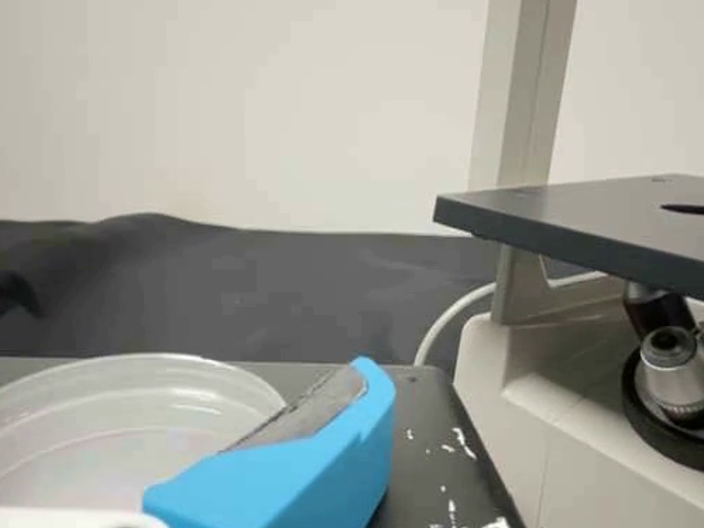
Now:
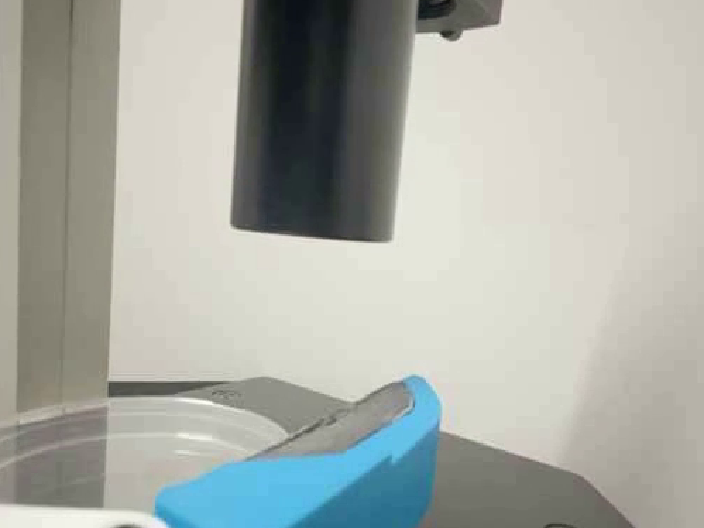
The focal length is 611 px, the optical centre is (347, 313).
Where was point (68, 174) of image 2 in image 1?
[542, 45]
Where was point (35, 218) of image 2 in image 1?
[515, 81]
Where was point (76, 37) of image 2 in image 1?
out of view
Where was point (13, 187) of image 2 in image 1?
[505, 55]
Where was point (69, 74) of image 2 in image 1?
out of view
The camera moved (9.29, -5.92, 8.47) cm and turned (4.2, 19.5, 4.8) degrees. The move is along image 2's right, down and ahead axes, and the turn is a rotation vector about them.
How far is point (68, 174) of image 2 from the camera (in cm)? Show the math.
Match in image 1: (542, 45)
Lens distortion: small
With the camera's turn undone = (542, 45) rotated by (-4.2, -19.5, -4.8) degrees = (306, 101)
Shift in x = 306 - 68 = 238 px
Pixels from centre = 306 - 347 = -41 px
Depth = (focal length × move right - pixels from centre × move ahead) / shift = (611 × 9.29 - (-41) × 8.47) / 238 = (5676.19 - (-347.27)) / 238 = 6023.46 / 238 = 25.3 cm
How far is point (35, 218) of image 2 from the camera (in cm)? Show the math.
Match in image 1: (515, 81)
Lens distortion: small
With the camera's turn undone = (515, 81) rotated by (-4.2, -19.5, -4.8) degrees = (285, 133)
Shift in x = 285 - 35 = 250 px
Pixels from centre = 285 - 347 = -62 px
Depth = (focal length × move right - pixels from centre × move ahead) / shift = (611 × 9.29 - (-62) × 8.47) / 250 = (5676.19 - (-525.14)) / 250 = 6201.33 / 250 = 24.8 cm
